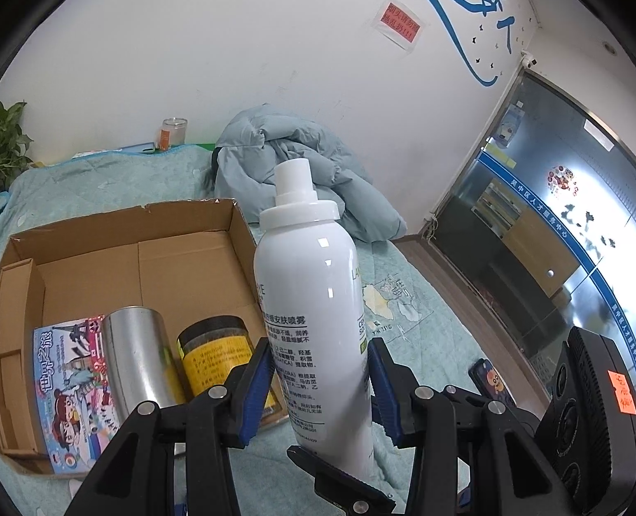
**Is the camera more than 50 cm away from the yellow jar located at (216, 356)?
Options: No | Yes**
No

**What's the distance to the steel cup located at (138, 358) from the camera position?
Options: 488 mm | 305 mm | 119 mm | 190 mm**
190 mm

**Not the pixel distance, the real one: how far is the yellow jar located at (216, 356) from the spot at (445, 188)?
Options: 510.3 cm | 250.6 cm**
250.6 cm

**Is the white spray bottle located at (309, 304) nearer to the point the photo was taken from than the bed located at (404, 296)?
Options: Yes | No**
Yes

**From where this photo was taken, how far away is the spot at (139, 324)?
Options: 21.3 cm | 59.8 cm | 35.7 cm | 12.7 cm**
21.3 cm

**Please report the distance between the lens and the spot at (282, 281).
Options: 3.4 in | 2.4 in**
3.4 in

